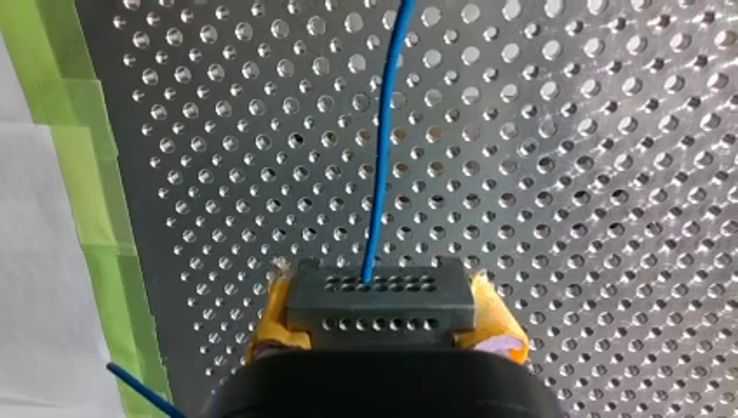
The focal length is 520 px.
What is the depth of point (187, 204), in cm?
33.3
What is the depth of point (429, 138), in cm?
29.5
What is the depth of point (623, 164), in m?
0.288
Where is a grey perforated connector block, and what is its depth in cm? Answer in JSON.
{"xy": [406, 310], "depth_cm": 11.2}
